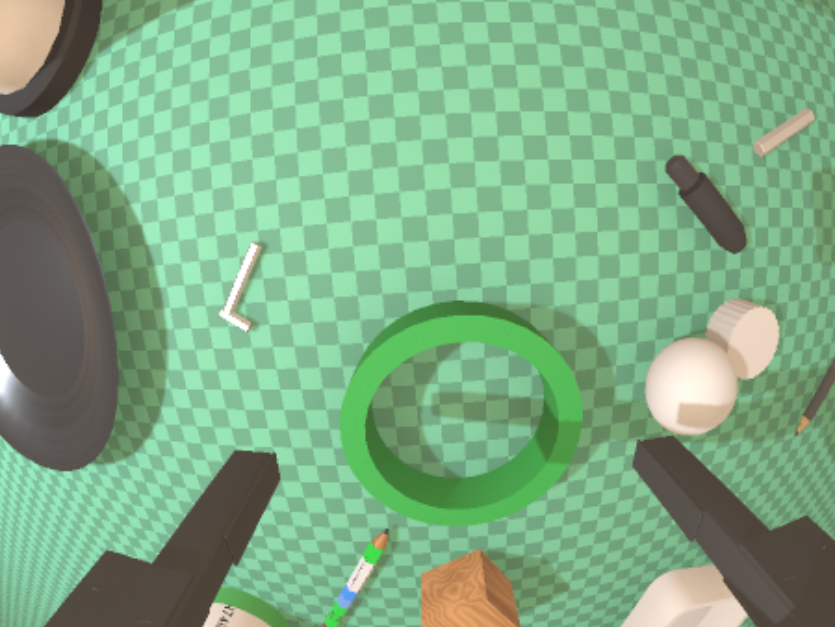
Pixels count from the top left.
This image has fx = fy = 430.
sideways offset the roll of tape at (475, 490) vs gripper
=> right 12 millimeters
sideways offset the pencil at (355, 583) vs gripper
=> left 49 millimeters
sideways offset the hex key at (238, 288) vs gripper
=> left 88 millimeters
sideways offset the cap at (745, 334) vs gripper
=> right 135 millimeters
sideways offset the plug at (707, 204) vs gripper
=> right 108 millimeters
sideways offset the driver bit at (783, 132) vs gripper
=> right 167 millimeters
